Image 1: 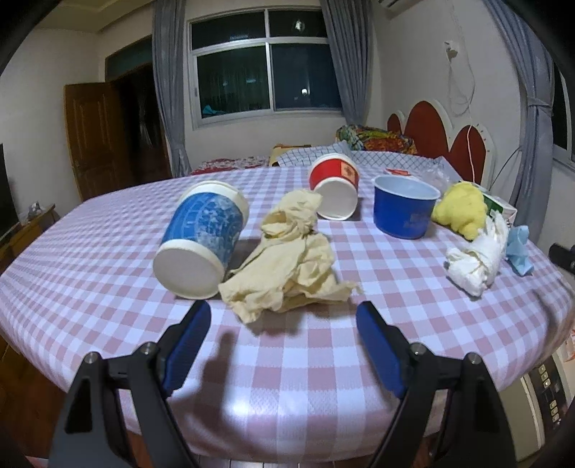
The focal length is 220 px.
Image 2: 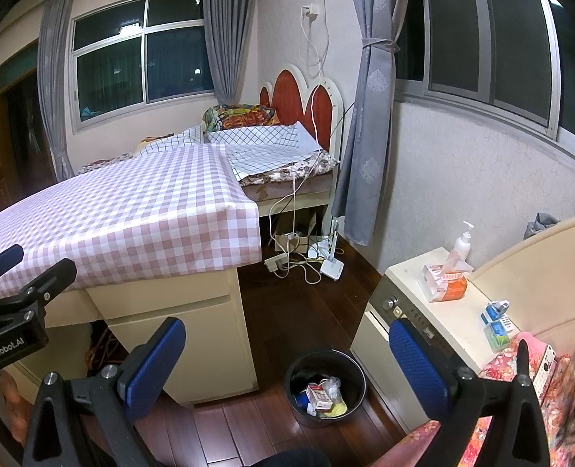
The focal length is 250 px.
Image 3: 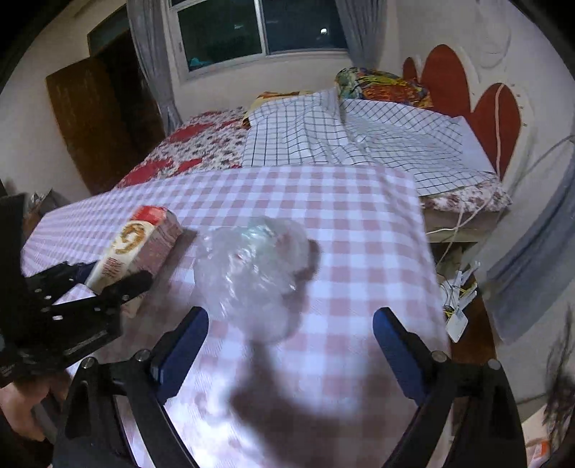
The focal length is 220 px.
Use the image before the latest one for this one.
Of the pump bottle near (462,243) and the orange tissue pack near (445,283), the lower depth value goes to the orange tissue pack.
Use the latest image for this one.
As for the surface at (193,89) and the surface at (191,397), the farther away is the surface at (193,89).
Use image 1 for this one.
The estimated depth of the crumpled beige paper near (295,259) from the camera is five inches.
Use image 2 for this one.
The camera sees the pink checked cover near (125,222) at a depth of twelve inches.
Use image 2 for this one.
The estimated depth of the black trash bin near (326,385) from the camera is twenty-six inches.
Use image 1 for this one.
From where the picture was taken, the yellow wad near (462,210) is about eight inches away.
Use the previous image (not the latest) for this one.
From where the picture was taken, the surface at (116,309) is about fourteen inches away.
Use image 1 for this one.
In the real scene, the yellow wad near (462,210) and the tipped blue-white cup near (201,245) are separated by eleven inches, point to point.
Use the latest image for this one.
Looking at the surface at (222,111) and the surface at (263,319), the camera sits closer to the surface at (263,319).
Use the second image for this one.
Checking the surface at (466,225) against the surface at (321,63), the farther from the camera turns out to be the surface at (321,63).
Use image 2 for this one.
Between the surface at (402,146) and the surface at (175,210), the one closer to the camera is the surface at (175,210).
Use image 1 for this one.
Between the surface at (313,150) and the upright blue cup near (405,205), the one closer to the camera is the upright blue cup near (405,205).
